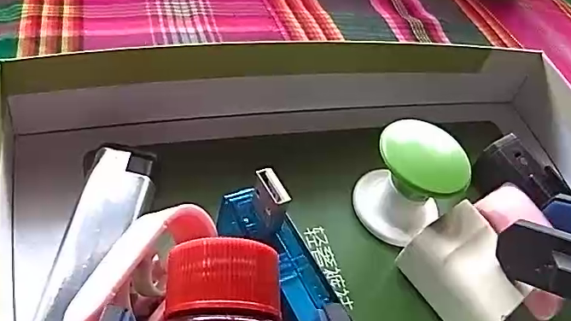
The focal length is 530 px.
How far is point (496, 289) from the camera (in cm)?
14.6
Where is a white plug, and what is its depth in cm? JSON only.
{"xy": [457, 278], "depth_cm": 14.9}
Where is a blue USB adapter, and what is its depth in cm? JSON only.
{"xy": [269, 218], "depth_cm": 14.4}
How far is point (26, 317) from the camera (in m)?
0.142
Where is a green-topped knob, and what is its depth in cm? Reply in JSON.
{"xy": [422, 166], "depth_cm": 16.0}
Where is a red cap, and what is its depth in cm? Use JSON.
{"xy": [223, 278], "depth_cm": 11.6}
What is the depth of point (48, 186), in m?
0.173
